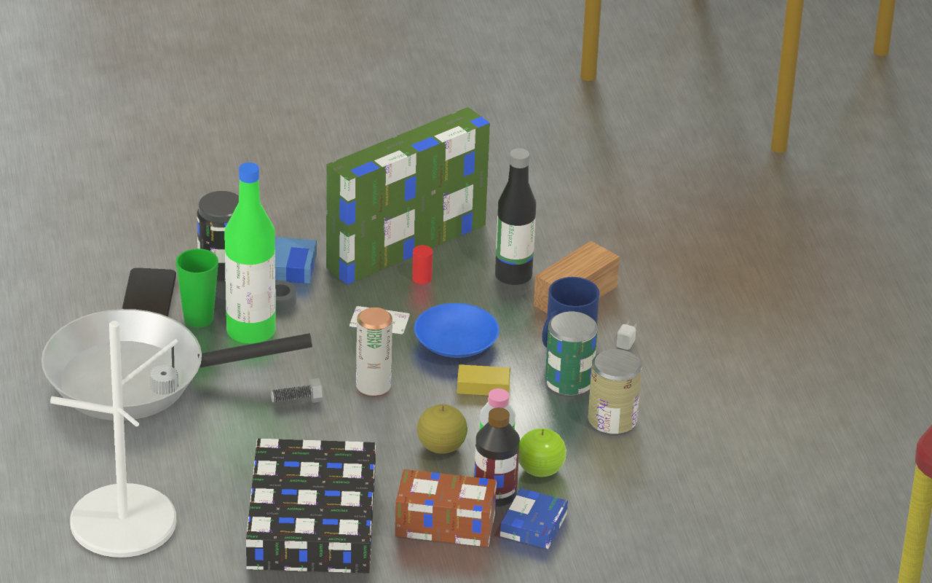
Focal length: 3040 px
| the gear at pixel (164,380) distance from lens | 4.26 metres |
| the box at pixel (534,518) depth estimate | 4.34 metres |
| distance camera to the bottle at pixel (499,455) | 4.34 metres |
| the can at pixel (373,351) z distance from camera | 4.54 metres |
| point (571,366) observed depth | 4.57 metres |
| real distance the can at pixel (373,351) to point (423,232) | 0.39 metres |
| point (56,377)–the gear at pixel (164,380) distance | 0.38 metres |
| depth reading for point (423,232) | 4.87 metres |
